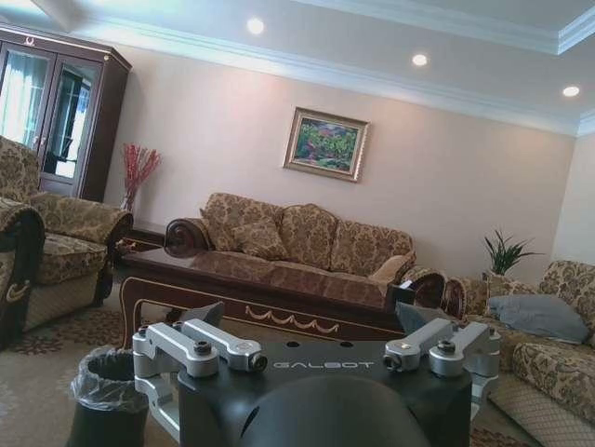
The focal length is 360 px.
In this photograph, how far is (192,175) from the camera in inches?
149.68

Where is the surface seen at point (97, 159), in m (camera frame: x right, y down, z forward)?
(-1.912, -0.644, 3.530)

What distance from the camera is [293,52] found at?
370.4cm

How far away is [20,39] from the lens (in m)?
3.360

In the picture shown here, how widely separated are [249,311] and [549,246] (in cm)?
354.3

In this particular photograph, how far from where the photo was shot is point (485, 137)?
12.394 feet

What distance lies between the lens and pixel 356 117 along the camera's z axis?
12.418 ft

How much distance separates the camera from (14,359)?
1.547 m

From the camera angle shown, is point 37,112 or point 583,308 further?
point 37,112

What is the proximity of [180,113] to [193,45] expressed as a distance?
0.724 meters

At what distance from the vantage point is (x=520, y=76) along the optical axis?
127.10 inches

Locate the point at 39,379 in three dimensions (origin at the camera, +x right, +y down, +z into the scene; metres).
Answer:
(-1.016, 0.616, 1.443)

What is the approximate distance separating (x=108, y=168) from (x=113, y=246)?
1.716 m

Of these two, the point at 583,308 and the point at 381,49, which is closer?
the point at 583,308

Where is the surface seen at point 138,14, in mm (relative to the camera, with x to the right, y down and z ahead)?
(-1547, -2106, 3597)

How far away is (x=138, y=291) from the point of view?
1.738 meters

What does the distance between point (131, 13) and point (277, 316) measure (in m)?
3.515

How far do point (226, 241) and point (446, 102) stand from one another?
8.782 feet

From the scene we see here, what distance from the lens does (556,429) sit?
1604 mm

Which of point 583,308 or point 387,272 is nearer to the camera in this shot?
point 583,308

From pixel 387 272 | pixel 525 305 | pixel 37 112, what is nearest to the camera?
pixel 525 305

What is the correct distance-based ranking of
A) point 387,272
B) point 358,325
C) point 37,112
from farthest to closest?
point 37,112 → point 387,272 → point 358,325

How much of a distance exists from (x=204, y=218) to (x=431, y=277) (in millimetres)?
1903
